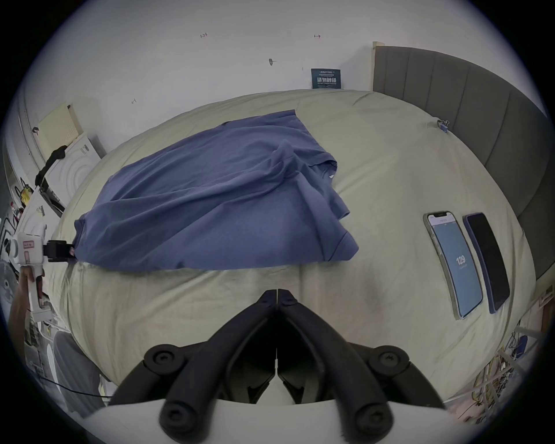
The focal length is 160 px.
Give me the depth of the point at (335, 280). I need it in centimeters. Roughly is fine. 14 cm
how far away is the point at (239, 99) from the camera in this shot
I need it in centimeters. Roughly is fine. 63 cm
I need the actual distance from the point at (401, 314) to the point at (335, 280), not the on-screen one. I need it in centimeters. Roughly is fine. 8 cm
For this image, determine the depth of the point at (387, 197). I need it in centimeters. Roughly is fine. 19 cm
